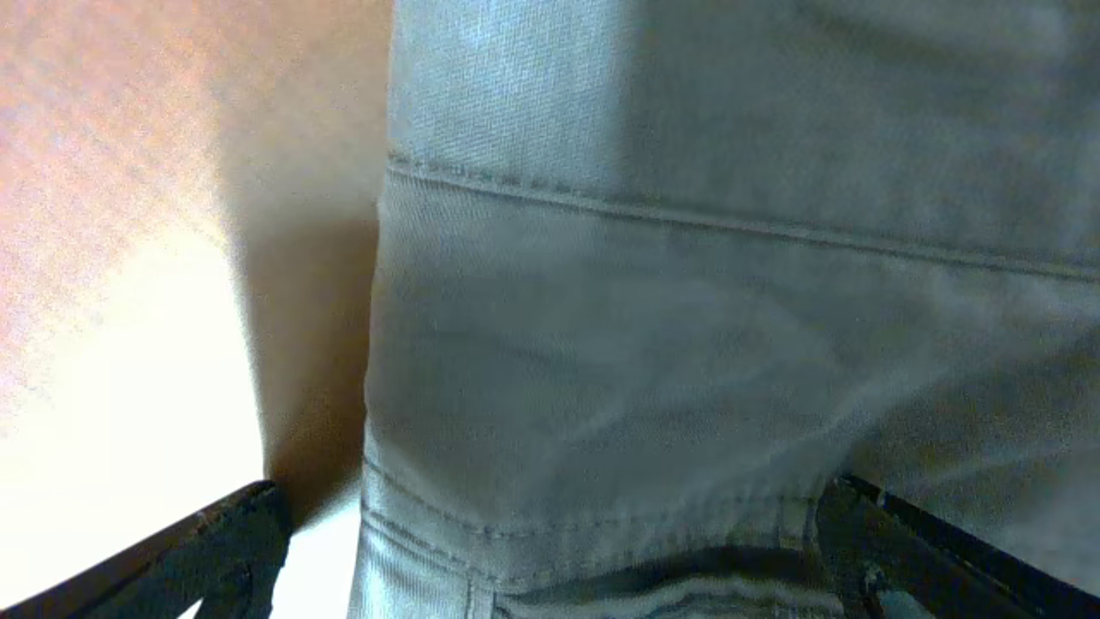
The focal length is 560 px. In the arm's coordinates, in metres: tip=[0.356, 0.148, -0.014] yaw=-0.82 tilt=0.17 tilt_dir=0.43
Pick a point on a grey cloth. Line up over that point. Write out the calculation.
Grey cloth: pixel (739, 274)
Where the gripper would land: (549, 508)
Error right in the picture ≈ 0.030 m
Error up in the picture ≈ 0.041 m
Picture right, in the arm's axes = (cos(yaw), sin(yaw)) = (cos(-0.82), sin(-0.82)) = (0.682, -0.731)
Picture up, in the arm's axes = (-sin(yaw), cos(yaw)) = (0.731, 0.682)
Move = error right × picture right + error up × picture up = 0.030 × (0.682, -0.731) + 0.041 × (0.731, 0.682) = (0.050, 0.006) m
Target = tip + move = (0.356, 0.148) + (0.050, 0.006) = (0.406, 0.154) m
Distance to move = √(0.050² + 0.006²) = 0.050 m
Already lined up (within 0.02 m)? 0.050 ≥ 0.02, so no
